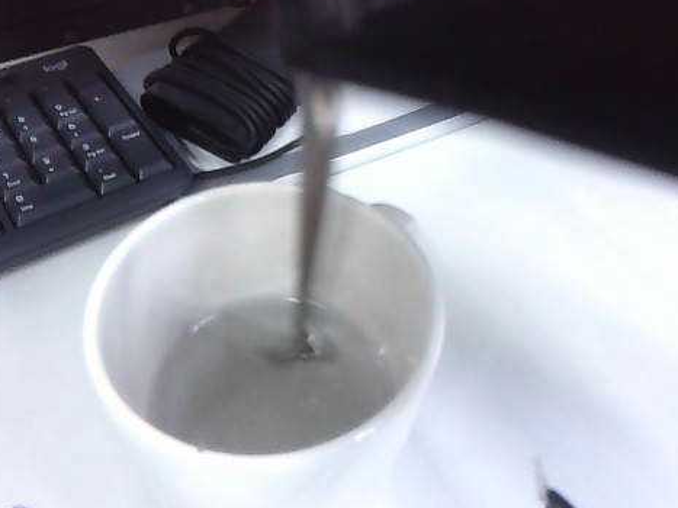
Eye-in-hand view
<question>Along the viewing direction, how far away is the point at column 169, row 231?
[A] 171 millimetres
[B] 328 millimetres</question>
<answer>A</answer>
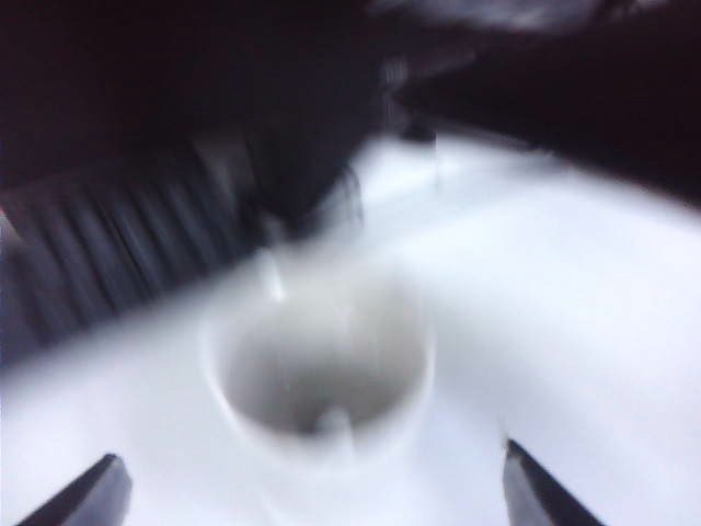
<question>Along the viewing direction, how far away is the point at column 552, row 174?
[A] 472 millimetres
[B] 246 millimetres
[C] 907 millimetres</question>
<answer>A</answer>
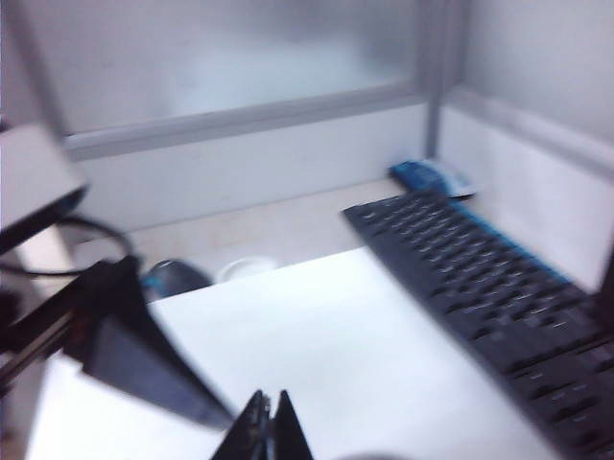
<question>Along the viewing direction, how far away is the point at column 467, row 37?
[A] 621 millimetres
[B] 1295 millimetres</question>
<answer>A</answer>
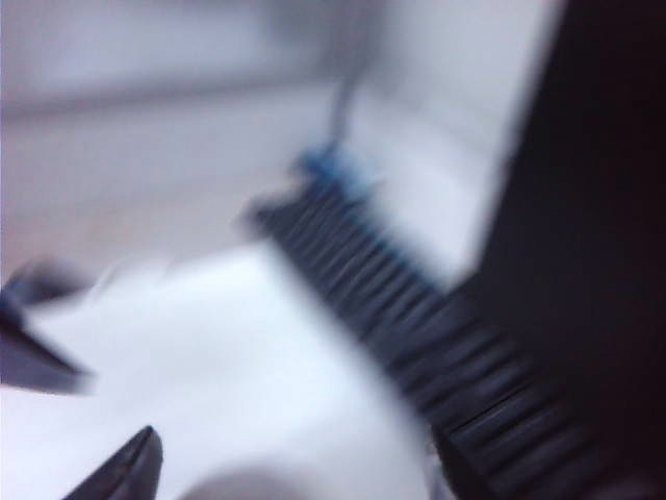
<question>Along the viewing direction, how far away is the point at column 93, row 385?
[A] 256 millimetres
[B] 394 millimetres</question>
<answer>B</answer>
